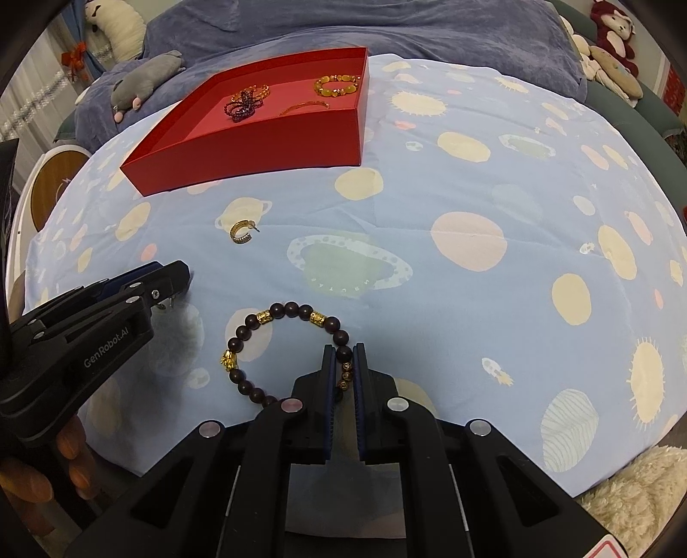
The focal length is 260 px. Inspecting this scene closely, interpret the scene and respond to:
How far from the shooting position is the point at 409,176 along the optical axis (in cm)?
17.7

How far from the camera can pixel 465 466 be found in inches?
2.19

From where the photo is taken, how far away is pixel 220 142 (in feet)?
0.54

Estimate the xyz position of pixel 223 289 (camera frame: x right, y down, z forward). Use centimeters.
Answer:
(-7.5, 0.0, 15.2)

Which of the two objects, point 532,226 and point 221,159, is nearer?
point 532,226

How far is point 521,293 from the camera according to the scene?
128 millimetres

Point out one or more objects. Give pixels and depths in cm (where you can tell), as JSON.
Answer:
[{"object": "white fluffy rug", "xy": [635, 493]}, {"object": "table", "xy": [408, 182], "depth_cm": 17.4}]

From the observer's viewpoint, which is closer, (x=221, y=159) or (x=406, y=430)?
(x=406, y=430)

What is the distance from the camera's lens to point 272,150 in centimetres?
17.5

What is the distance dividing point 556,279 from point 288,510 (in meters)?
0.20

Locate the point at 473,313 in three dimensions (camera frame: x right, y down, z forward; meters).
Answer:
(0.067, 0.013, 0.128)

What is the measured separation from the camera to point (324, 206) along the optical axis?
171 mm

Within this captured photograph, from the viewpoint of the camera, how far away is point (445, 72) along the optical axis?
0.29 metres

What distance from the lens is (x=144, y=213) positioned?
0.670 feet

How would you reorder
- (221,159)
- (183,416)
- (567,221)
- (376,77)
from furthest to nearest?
(376,77) > (221,159) > (567,221) > (183,416)

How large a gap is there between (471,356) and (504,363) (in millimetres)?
20

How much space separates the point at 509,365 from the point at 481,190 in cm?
12.2

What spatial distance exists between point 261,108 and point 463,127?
240 mm
